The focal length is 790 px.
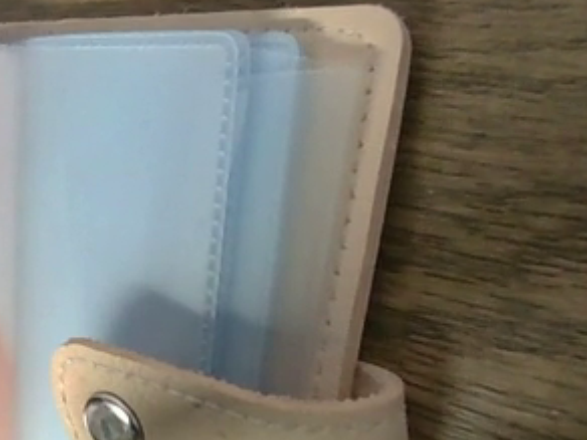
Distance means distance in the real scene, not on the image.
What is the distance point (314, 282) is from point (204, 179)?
0.019 meters

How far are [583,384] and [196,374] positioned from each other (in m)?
0.041

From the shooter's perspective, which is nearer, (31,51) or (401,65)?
(401,65)

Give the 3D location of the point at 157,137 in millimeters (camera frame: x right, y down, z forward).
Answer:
(-18, -11, 101)

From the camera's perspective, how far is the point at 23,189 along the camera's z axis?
11.4 centimetres

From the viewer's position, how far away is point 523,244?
0.287ft

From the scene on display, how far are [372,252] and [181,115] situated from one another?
0.029 m

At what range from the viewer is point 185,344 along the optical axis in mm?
99

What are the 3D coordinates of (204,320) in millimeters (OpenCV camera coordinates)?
(-11, 13, 98)

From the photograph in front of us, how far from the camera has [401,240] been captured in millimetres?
95

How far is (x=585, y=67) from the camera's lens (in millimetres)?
85

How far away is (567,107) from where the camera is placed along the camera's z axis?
3.38 inches

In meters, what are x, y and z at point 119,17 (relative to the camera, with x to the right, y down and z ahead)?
(-0.026, -0.031, 0.119)

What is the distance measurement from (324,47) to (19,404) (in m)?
0.069

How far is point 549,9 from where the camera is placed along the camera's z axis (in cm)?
8.7

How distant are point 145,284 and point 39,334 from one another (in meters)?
0.023

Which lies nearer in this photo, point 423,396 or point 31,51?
point 423,396

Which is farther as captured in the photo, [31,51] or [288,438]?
[31,51]

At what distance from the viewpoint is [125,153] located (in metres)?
0.104

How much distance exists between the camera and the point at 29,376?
114mm

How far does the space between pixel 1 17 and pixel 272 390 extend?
85 millimetres
